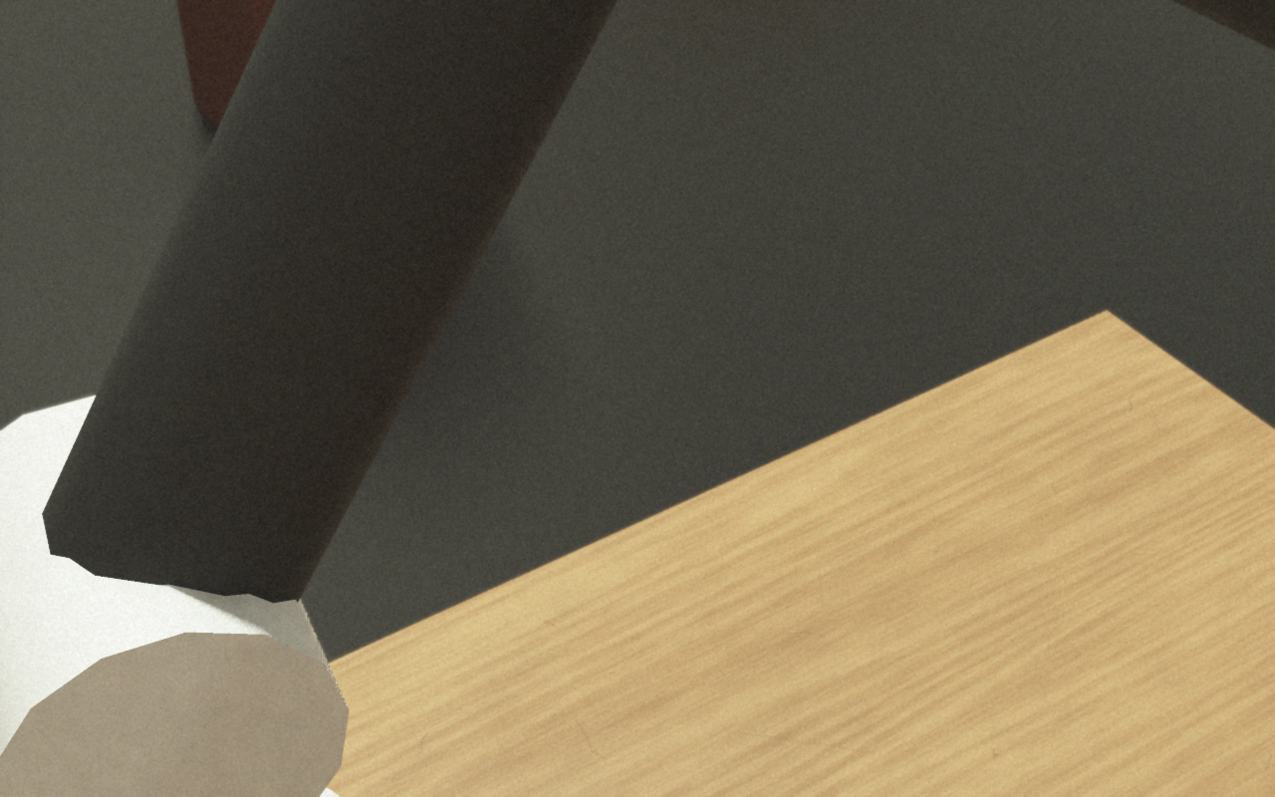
| viewer distance to the spot at pixel (1182, 222) (millimetres) | 2230 |
| measured depth of the spot at pixel (251, 25) (millimetres) | 2158 |
| depth gap the spot at pixel (378, 472) vs the spot at pixel (296, 435) (millimetres) | 1586 |
| the spot at pixel (990, 482) camera depth (millimetres) | 579 |
| point-to-point distance the spot at pixel (191, 623)–the spot at pixel (293, 531) (millimetres) | 23 |
| the spot at pixel (293, 531) depth (from camera) (millimetres) | 344 |
| the spot at pixel (378, 472) to the spot at pixel (1182, 222) straight line (millimetres) | 948 |
